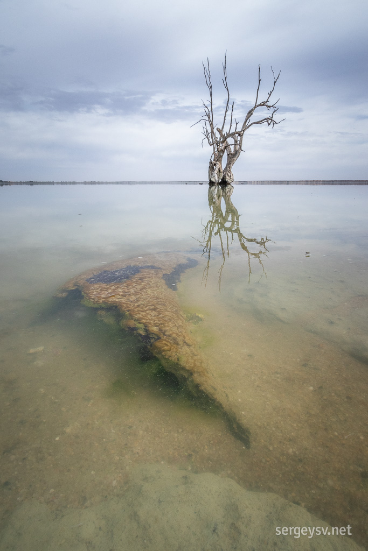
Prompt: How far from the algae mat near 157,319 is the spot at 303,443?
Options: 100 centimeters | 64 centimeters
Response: 100 centimeters

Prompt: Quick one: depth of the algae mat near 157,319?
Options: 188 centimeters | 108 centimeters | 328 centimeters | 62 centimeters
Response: 188 centimeters

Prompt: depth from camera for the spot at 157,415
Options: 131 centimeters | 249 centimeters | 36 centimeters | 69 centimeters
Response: 131 centimeters

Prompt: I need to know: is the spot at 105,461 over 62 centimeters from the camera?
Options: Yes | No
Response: Yes

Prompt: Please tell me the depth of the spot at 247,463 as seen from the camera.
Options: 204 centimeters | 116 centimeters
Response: 116 centimeters

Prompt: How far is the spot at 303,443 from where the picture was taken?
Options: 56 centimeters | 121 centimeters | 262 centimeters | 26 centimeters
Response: 121 centimeters

